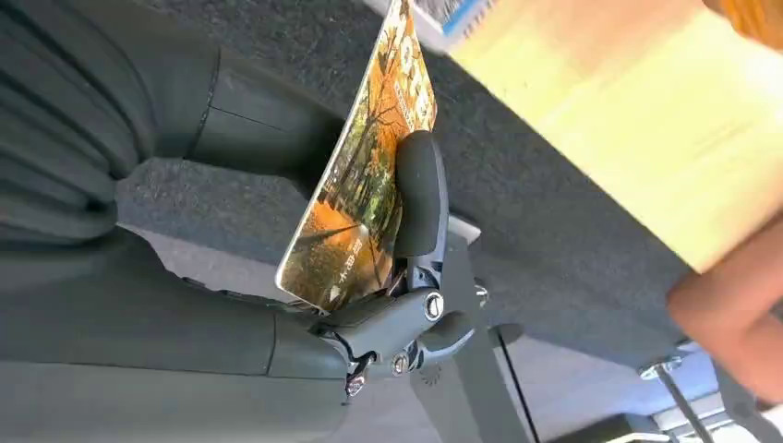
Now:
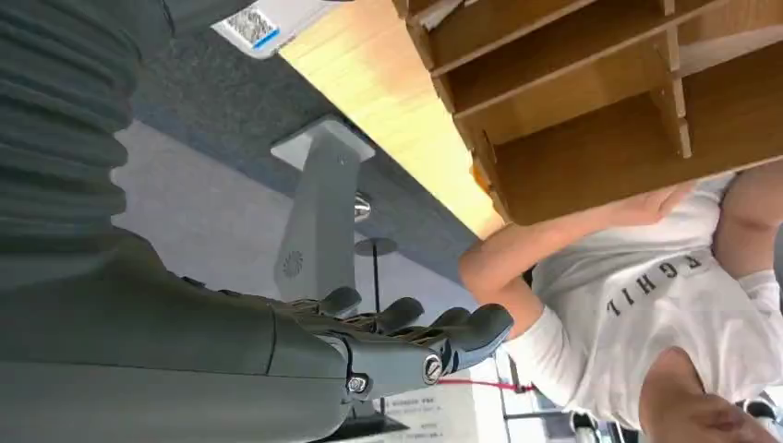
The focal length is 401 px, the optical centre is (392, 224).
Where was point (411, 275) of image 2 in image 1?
[547, 361]
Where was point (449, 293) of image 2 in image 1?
[596, 375]
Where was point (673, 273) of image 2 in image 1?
out of view
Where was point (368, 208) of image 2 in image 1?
[486, 292]
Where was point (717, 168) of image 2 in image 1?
out of view
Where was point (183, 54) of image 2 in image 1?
[285, 187]
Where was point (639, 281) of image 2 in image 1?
out of view
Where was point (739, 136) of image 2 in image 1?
out of view
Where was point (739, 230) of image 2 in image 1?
out of view
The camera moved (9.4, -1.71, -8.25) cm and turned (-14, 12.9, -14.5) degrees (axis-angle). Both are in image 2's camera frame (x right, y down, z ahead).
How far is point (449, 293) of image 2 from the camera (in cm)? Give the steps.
Match in image 1: (596, 375)
Lens distortion: small
With the camera's turn undone = (596, 375) rotated by (14, -12.9, 14.5) degrees = (458, 293)
Parallax in x = 458 - 449 = 9 px, too small to triangulate
Estimated depth ≈ 391.4 cm
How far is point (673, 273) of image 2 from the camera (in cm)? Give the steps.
Match in image 1: out of view, so can't triangulate
Estimated depth ≈ 75.6 cm
